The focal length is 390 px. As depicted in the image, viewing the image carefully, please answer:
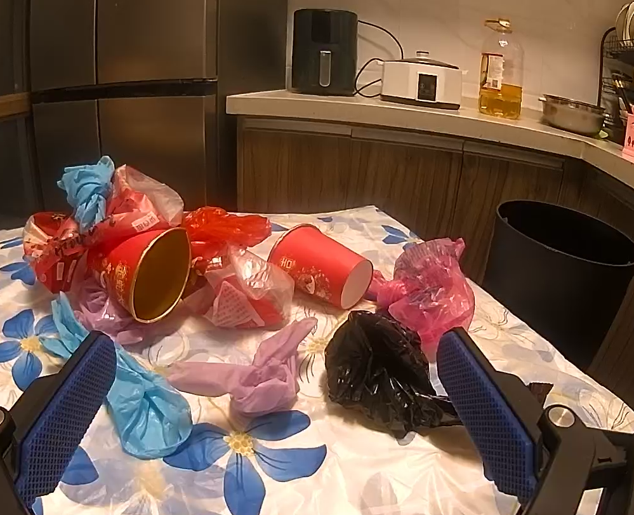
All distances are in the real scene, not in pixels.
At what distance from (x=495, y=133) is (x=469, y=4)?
73.4 centimetres

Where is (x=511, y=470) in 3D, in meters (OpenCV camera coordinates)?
(0.044, 0.047, 0.070)

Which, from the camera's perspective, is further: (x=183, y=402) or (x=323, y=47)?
(x=323, y=47)

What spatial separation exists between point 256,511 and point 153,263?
0.218 m

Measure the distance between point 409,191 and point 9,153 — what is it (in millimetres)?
1328

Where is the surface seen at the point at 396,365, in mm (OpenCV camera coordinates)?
(56, 75, 262)

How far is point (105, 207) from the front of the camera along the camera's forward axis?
30.4cm

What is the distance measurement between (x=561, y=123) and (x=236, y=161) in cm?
111.7

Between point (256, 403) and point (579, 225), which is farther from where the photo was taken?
point (579, 225)

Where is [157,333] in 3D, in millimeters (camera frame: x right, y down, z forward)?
(-139, 69, 321)

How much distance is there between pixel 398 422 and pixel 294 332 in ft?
0.335

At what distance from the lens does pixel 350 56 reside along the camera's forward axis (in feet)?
3.970

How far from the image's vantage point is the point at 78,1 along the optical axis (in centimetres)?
80.0

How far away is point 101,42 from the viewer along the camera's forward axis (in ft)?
2.787

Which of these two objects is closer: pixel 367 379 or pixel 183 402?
pixel 183 402

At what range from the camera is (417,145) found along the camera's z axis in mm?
953

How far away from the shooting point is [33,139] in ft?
3.470

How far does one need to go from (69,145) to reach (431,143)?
107.2 centimetres

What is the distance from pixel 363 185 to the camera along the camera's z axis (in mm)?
1027

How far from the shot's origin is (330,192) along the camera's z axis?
1056 mm

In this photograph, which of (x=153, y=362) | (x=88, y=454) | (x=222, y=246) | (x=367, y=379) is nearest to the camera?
(x=88, y=454)

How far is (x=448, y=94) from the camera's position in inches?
43.52

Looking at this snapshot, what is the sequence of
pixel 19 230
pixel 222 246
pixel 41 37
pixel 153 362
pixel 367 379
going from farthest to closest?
pixel 41 37 → pixel 19 230 → pixel 222 246 → pixel 153 362 → pixel 367 379
